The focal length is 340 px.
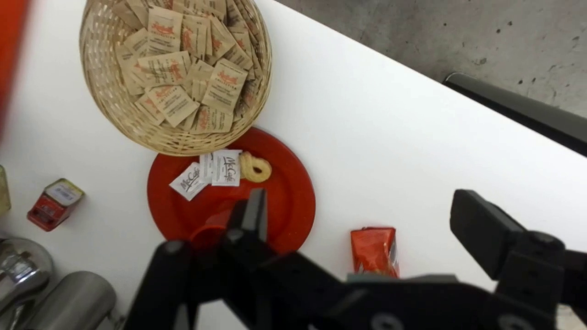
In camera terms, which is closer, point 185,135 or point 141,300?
point 141,300

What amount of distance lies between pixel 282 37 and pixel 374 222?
0.993 ft

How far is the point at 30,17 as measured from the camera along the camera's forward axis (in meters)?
0.45

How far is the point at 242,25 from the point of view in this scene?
40.3cm

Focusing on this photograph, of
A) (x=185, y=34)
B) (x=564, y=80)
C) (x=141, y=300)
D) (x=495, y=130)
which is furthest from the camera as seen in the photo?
(x=564, y=80)

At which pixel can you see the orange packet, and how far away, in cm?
(373, 248), 48.1 cm

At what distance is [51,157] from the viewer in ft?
1.72

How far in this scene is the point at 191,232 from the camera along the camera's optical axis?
21.27 inches

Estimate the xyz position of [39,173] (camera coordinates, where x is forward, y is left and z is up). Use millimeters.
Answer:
(535, 405, -10)

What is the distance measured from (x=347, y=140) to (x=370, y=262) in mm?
173

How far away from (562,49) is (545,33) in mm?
81

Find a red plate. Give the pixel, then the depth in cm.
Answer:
(298, 202), 51.0 cm

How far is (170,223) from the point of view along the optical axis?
0.54 meters

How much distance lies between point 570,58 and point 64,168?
142.6 cm

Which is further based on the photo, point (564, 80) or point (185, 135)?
point (564, 80)

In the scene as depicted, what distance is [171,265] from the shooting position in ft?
0.33

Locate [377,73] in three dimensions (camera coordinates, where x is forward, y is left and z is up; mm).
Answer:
(437, -108, 121)

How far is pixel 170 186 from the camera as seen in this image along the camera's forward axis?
1.676 ft

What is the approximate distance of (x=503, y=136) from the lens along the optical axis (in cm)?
45.4
